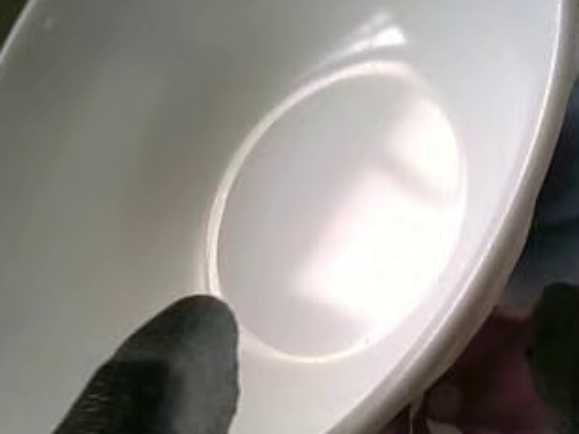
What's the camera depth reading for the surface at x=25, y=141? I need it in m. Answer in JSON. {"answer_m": 0.181}
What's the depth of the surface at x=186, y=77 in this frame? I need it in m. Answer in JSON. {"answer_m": 0.189}
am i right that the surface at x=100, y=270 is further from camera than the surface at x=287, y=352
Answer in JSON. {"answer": true}
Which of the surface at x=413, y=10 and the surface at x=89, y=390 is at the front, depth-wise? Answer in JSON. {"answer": "surface at x=89, y=390"}
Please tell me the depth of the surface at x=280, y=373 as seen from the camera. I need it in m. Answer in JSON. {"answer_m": 0.155}
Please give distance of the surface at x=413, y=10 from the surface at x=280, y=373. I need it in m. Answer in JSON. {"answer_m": 0.080}
